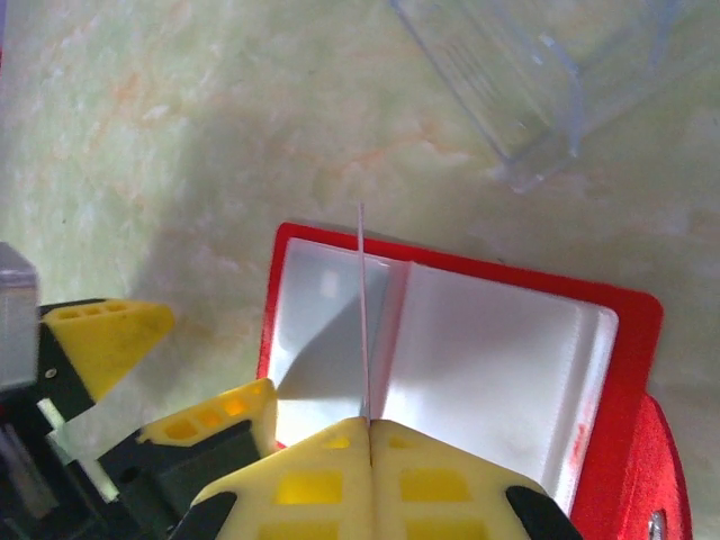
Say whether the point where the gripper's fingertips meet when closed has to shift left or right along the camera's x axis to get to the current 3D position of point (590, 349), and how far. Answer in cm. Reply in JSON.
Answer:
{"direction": "right", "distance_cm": 6.9}

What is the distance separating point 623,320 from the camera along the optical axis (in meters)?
0.133

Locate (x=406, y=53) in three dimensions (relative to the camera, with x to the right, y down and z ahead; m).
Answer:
(0.018, -0.090, 0.180)

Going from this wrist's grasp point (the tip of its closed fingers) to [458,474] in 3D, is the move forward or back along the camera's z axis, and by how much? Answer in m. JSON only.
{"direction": "back", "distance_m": 0.023}

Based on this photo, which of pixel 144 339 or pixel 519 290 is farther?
pixel 144 339

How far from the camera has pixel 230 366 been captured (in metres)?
0.238

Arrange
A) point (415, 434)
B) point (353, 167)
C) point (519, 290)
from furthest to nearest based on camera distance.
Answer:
point (353, 167) → point (519, 290) → point (415, 434)

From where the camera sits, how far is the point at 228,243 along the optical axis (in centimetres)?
24.0

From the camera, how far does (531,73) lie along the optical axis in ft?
0.500

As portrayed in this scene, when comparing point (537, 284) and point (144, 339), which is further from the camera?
point (144, 339)

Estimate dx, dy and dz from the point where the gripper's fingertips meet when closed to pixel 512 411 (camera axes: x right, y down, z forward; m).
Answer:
(0.050, 0.012, 0.058)

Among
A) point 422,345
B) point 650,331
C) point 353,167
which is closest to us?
point 650,331

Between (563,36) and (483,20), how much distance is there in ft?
0.102

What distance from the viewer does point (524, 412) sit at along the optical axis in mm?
148

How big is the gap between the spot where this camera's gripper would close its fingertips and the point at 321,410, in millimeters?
106

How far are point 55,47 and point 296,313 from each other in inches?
13.99

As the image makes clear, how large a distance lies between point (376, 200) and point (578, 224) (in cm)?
8.0

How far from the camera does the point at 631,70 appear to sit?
5.34 inches

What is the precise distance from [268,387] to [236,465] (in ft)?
0.127

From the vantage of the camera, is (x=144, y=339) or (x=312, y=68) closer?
(x=312, y=68)

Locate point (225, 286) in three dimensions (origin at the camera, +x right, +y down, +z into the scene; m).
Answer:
(-0.076, 0.009, 0.241)

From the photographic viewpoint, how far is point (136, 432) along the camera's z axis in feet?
0.505

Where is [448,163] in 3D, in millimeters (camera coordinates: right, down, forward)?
(33, -41, 169)

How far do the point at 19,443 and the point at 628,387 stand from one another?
210 millimetres

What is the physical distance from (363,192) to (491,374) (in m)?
0.091

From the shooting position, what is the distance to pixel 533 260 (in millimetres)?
151

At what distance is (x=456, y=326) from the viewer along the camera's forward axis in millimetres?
165
